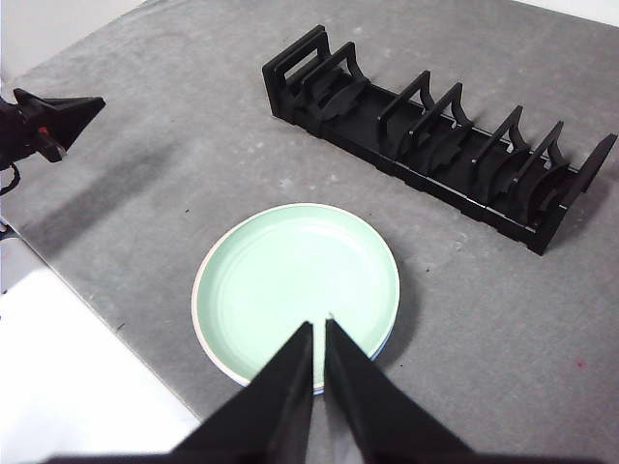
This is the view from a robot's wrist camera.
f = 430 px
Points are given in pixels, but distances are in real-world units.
### Please determine how far apart the point at [342, 367] and the point at [247, 156] are. Reply in plain English.
Straight-line distance, the point at [342, 367] to the point at [247, 156]: 52.7 cm.

### Please determine how far apart the point at [62, 120] and the point at [32, 89] are. Reply in plain English.
Straight-line distance, the point at [62, 120] to the point at [32, 89]: 33.6 cm.

### Please determine how far apart the point at [58, 143] and the point at [431, 43] are. Reply in plain English.
Straight-line distance, the point at [58, 143] to the point at [431, 43]: 54.8 cm.

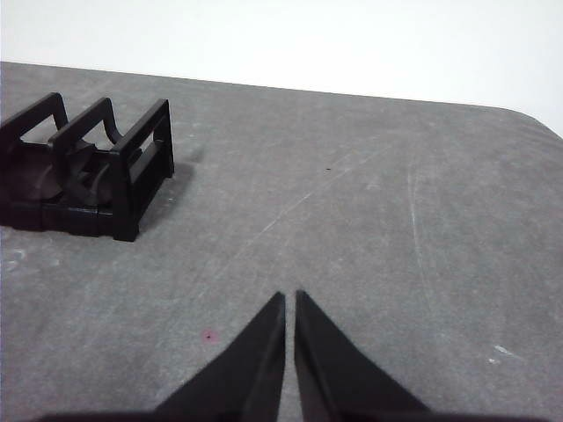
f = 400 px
### Please determine how far apart the point at [257, 401] and the point at [496, 294] are. Reply in plain English.
Straight-line distance, the point at [257, 401] to the point at [496, 294]: 28.5 cm.

### Please determine how far apart the point at [541, 192] and the point at [362, 153] are. Reply in plain English.
Straight-line distance, the point at [541, 192] to the point at [362, 153]: 20.7 cm.

### Please determine how far apart the point at [12, 32] and the point at [103, 390] are. Reply in plain English.
Straight-line distance, the point at [12, 32] to the point at [103, 390]: 68.2 cm.

